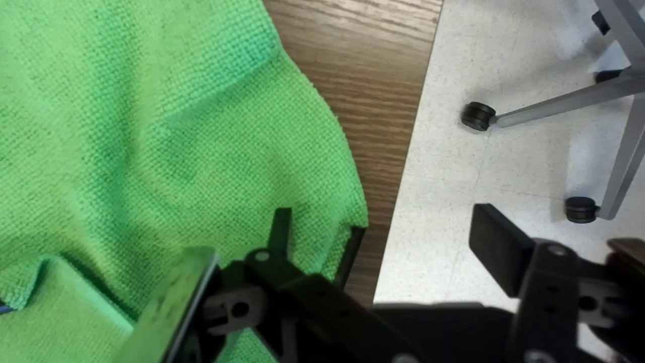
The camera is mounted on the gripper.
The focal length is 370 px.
How far apart are the pale floor @ (x=443, y=201) and the point at (x=452, y=175) in real space, point to point? Measure in meters. Leave out the unit. 0.070
From where the camera is, is the point at (x=606, y=290) the more distant one compared to the pale floor @ (x=443, y=201)? no
How far off is the point at (x=452, y=175) from whoever took this picture? Measure in meters. Leave out the unit. 0.932
Which is the more distant of the point at (x=507, y=284) and the point at (x=569, y=151)? point at (x=569, y=151)
Give the depth of the point at (x=116, y=110) relative to the camera. Measure in meters. Leave out the unit. 0.160
The point at (x=306, y=289) — depth? Measure in meters. Leave out the unit. 0.095
